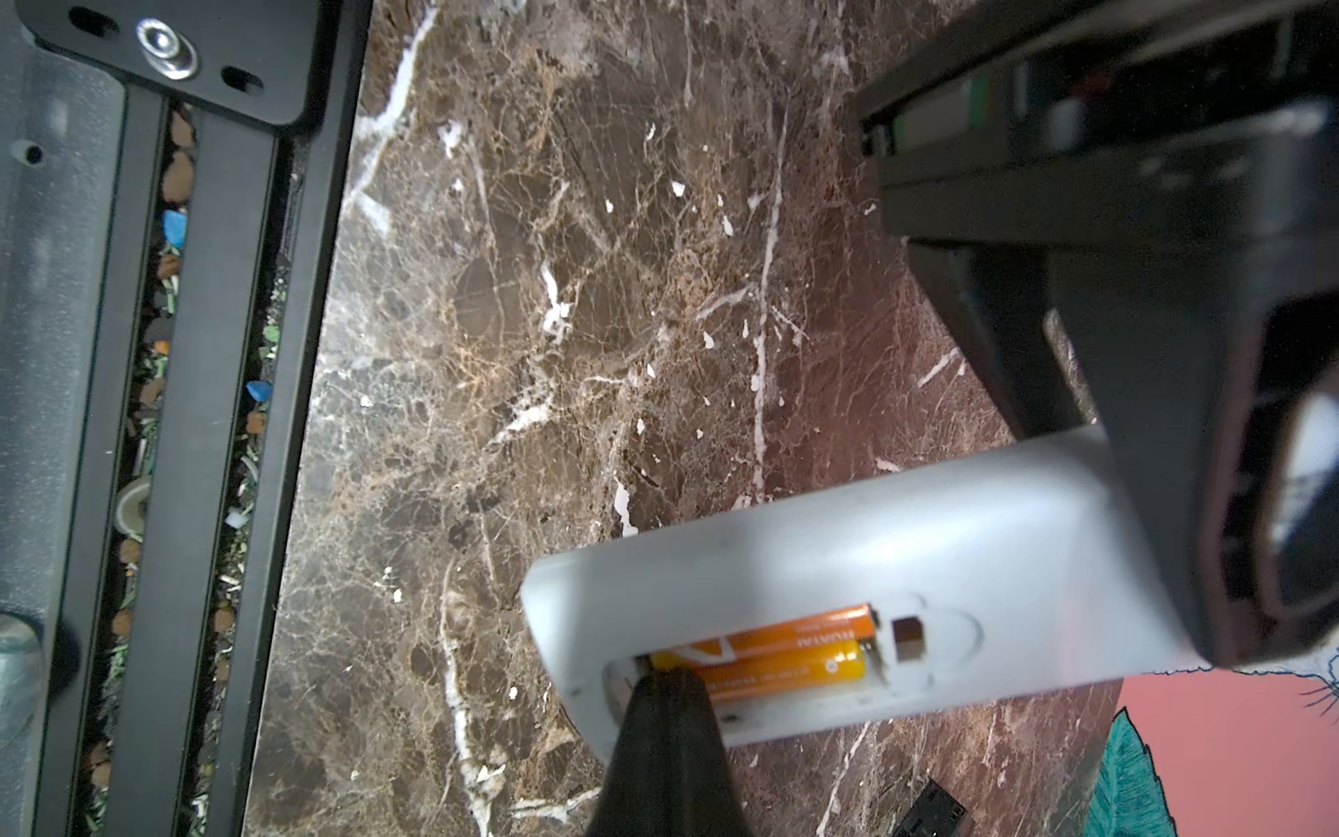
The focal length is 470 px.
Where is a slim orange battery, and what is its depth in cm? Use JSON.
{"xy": [844, 626], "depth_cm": 8.5}
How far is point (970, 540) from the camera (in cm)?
7.7
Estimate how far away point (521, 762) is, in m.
0.235
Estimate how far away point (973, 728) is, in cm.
38.6
